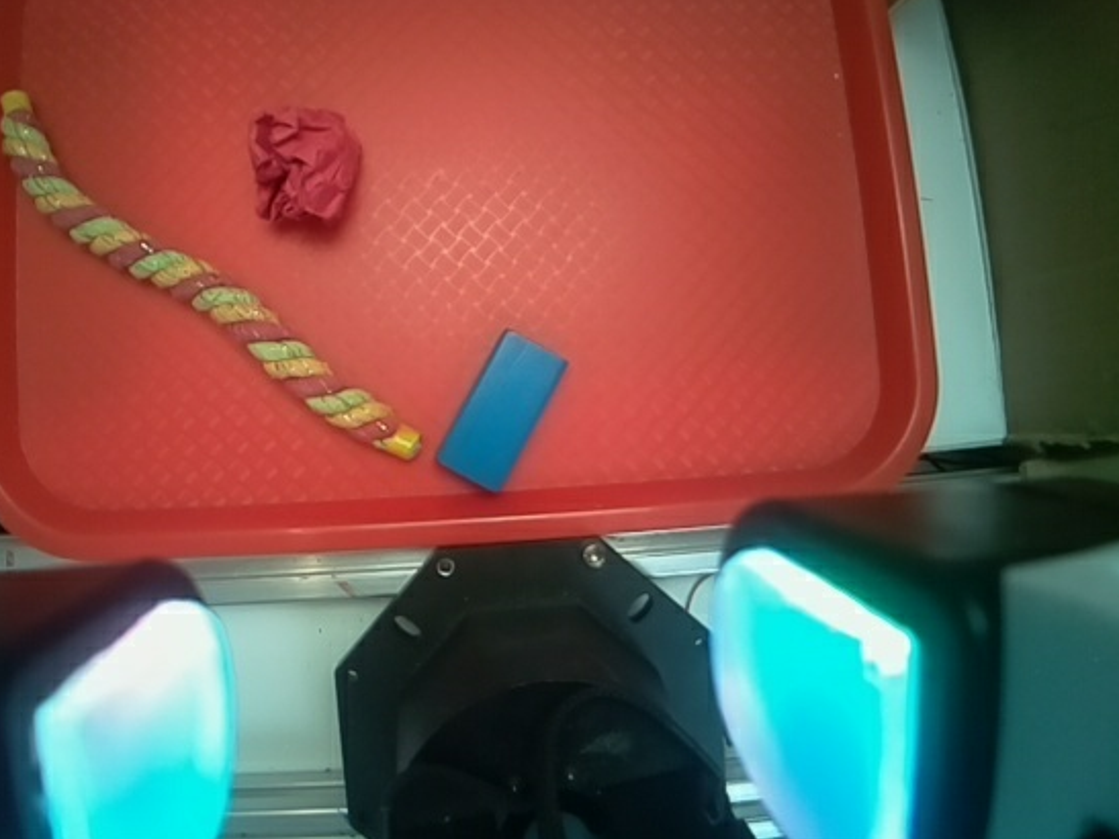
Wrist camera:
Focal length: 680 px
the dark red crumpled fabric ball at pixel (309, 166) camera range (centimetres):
24.8
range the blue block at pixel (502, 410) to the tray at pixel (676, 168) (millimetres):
132
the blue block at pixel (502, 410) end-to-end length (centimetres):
6.1
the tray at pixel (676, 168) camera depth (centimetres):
29.4
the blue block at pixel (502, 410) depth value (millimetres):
270
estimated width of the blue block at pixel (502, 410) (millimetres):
30
